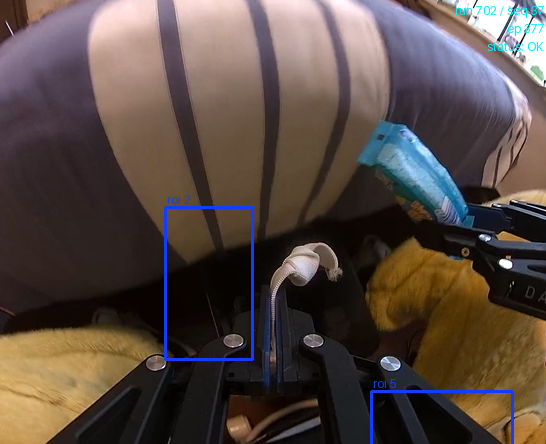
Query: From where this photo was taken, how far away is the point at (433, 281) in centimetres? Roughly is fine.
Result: ~30 cm
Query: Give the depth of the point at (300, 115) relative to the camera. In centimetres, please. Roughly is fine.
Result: ~15 cm
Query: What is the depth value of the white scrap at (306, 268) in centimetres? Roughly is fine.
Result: ~13 cm
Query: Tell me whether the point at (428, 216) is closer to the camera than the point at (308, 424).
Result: yes
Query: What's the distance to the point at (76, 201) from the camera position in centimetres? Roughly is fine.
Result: ~13 cm
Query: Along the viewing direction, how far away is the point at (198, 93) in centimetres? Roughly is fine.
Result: ~12 cm
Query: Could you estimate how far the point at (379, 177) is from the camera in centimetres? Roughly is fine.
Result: ~13 cm
